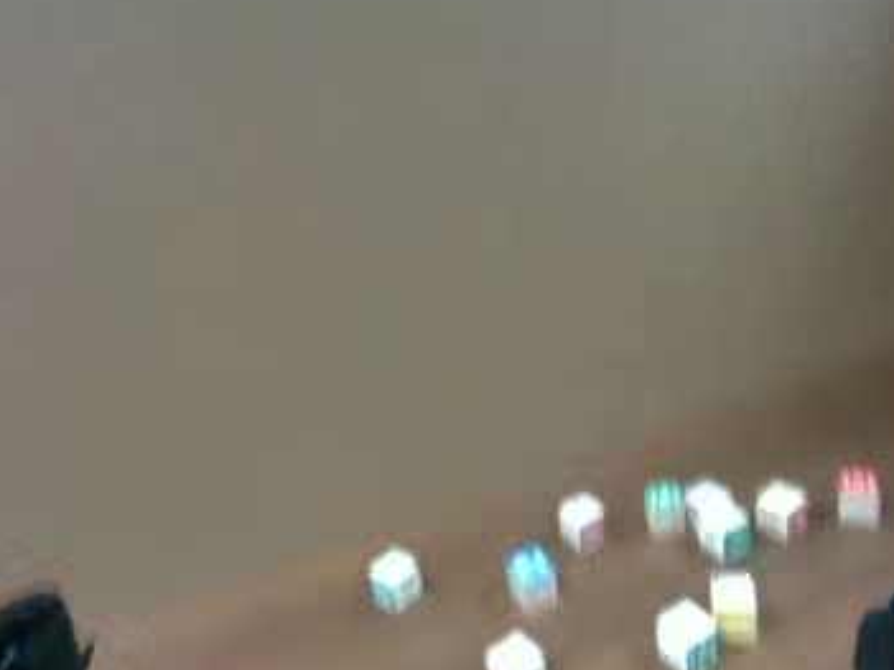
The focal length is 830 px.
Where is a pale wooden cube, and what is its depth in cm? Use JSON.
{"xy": [518, 668], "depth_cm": 54.9}
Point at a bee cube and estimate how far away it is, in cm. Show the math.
Pixel: (688, 633)
Endpoints: (660, 654), (714, 627)
Size in the image = √((714 - 660)² + (654 - 627)²) = 60 px
True size ≈ 4.2 cm
Distance from the camera = focal length × true size / size in the image = 830 × 4.2 / 60 = 58.1 cm
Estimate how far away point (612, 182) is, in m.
0.748
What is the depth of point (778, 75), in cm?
77.8
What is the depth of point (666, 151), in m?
0.759
